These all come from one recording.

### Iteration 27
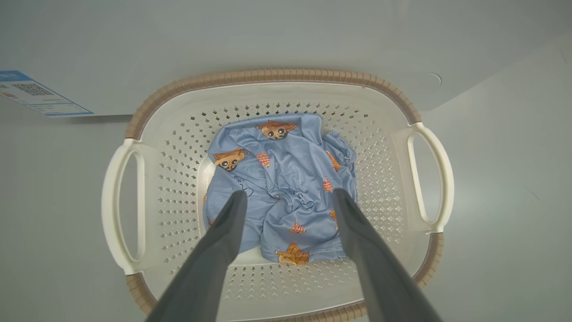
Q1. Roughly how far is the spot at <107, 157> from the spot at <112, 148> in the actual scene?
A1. 1.2 centimetres

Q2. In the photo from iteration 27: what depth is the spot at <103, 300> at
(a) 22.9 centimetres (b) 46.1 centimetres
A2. a


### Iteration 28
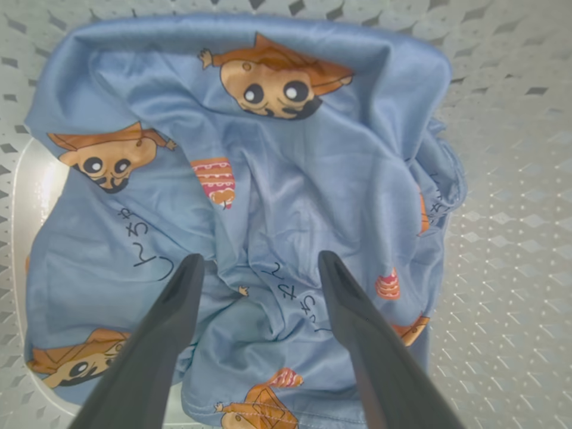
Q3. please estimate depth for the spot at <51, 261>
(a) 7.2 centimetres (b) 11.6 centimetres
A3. b

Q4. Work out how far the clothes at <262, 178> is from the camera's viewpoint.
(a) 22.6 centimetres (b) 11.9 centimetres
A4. b

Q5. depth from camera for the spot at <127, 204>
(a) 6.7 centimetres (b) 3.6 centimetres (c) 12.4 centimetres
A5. c


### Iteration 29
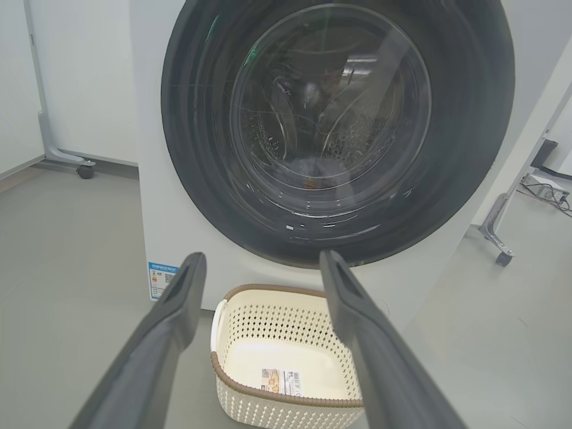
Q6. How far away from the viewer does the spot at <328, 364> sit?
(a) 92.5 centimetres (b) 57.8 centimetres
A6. b

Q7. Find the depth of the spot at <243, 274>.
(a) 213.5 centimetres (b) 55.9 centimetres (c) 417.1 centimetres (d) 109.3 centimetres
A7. b

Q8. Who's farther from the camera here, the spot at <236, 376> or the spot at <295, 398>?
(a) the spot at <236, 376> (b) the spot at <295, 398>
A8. a

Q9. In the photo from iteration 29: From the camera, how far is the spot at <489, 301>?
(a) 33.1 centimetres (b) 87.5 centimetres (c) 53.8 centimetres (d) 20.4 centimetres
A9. b

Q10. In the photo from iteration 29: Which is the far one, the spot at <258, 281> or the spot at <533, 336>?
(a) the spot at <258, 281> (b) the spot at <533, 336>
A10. b

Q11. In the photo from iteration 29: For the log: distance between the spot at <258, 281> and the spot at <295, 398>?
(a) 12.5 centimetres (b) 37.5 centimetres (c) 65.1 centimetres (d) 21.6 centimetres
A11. d

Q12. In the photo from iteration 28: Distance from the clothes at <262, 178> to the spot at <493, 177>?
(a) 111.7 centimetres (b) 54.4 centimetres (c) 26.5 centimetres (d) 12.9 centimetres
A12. d

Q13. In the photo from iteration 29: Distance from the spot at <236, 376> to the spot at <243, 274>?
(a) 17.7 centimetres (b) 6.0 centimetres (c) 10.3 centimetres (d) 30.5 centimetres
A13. a

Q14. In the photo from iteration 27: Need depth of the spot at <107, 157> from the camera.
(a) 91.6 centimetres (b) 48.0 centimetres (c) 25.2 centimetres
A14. c

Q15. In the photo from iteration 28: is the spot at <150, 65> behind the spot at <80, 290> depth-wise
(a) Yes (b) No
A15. b

